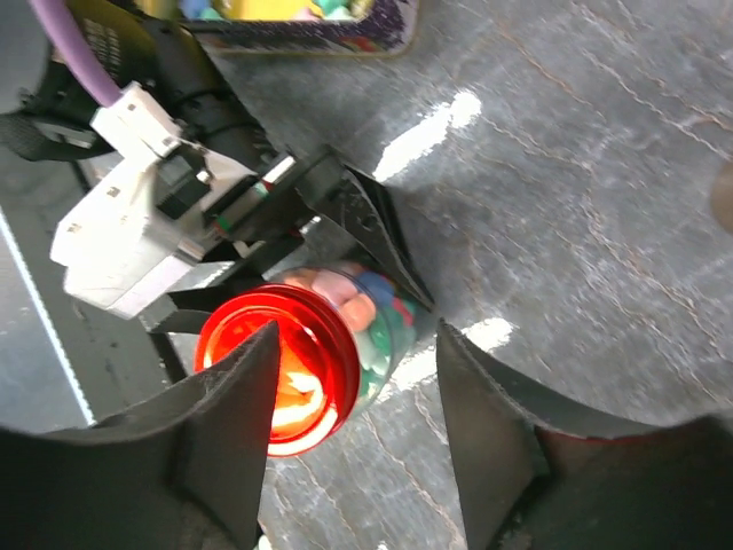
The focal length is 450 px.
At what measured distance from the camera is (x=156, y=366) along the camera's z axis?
385 mm

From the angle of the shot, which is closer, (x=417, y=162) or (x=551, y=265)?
(x=551, y=265)

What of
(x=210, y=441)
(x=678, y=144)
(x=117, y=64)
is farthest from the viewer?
(x=678, y=144)

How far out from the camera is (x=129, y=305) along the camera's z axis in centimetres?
15.2

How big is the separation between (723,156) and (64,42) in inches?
10.38

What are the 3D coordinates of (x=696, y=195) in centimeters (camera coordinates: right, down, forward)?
(16.1, -3.9, 21.4)

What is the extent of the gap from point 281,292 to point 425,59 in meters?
0.176

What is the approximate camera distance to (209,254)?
0.787 ft

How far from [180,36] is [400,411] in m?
0.254

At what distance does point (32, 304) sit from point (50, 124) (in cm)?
35.4

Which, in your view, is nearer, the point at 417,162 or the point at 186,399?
the point at 186,399

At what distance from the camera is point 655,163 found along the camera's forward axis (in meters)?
0.220

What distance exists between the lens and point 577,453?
0.183ft

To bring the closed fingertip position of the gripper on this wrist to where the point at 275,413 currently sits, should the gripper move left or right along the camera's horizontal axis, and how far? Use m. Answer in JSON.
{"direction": "left", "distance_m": 0.031}

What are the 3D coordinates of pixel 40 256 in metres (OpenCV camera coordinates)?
(-0.315, -0.019, 0.431)

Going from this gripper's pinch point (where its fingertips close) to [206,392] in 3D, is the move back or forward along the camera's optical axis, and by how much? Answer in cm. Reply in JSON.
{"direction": "back", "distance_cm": 5.6}

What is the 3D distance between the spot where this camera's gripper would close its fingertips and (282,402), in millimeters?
40

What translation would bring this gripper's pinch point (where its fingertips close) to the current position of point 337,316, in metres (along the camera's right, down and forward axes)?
(-0.008, -0.006, 0.018)

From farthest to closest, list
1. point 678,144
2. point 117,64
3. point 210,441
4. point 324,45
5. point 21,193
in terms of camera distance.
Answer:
point 21,193, point 324,45, point 678,144, point 117,64, point 210,441

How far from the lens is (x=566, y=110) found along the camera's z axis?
9.17 inches

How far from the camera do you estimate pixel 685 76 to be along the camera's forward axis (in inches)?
8.29

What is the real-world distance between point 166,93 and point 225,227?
0.273 feet

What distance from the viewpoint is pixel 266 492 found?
0.351m

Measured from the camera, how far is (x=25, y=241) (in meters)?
0.438

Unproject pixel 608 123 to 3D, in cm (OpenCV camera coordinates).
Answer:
(12.4, -7.8, 22.6)

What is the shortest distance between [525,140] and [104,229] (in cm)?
20.7

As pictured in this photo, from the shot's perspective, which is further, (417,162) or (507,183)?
(417,162)
